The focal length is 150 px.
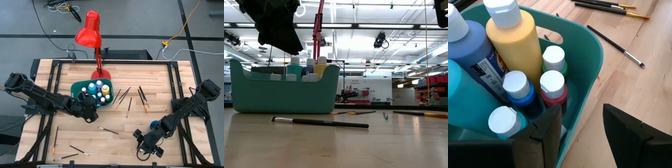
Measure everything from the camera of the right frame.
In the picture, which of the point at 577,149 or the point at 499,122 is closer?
the point at 499,122

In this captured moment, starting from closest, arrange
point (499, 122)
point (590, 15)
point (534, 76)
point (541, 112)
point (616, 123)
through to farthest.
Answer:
point (616, 123) → point (499, 122) → point (534, 76) → point (541, 112) → point (590, 15)

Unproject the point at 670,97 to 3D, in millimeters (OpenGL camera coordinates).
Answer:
(198, -24, -257)

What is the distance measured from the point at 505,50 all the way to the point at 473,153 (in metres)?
0.136

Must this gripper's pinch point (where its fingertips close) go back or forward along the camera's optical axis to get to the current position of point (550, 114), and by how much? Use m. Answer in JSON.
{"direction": "back", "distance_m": 0.022}

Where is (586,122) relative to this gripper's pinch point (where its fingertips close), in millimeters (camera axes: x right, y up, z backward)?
(26, -43, -135)

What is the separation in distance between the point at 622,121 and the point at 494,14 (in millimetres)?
132

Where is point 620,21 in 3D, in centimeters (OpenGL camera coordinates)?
(14.4, 14.8, -34.8)

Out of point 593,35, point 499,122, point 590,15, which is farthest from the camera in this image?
point 590,15

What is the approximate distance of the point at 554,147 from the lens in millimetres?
83

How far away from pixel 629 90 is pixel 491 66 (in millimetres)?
225

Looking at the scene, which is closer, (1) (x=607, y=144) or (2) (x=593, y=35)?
(2) (x=593, y=35)

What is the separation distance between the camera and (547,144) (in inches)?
2.70

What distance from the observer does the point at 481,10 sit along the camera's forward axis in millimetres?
204

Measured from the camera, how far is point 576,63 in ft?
0.720

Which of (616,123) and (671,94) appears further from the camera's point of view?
(671,94)

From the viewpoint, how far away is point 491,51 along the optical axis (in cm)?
16.5

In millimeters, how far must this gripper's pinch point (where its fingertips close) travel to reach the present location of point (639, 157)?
53

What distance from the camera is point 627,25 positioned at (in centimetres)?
34.2

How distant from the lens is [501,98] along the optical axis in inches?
8.77

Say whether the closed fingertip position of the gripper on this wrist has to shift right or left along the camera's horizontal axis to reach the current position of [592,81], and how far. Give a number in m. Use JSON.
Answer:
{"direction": "right", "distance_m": 0.022}

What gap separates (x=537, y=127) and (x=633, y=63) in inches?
10.99

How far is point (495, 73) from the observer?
7.20 inches

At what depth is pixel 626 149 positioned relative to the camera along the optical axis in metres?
0.069

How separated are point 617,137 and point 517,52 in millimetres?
128

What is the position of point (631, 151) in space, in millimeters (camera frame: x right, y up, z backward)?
(32, -30, -65)

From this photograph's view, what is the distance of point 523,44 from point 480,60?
46 mm
